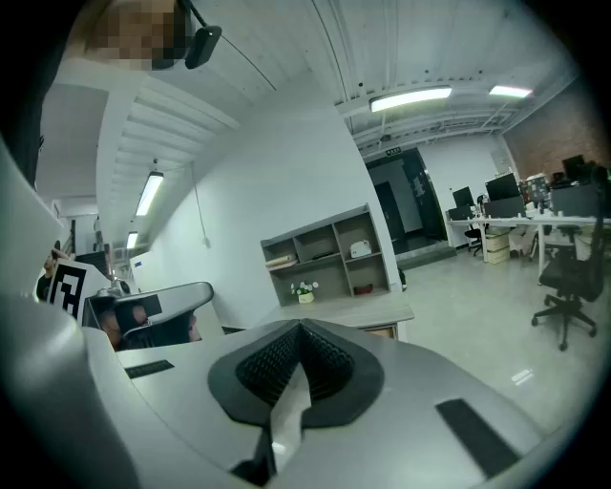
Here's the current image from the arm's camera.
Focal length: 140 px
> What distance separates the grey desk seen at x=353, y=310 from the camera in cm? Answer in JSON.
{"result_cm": 79}
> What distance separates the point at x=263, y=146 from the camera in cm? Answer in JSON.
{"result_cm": 120}
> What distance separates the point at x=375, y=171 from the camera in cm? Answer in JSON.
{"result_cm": 357}
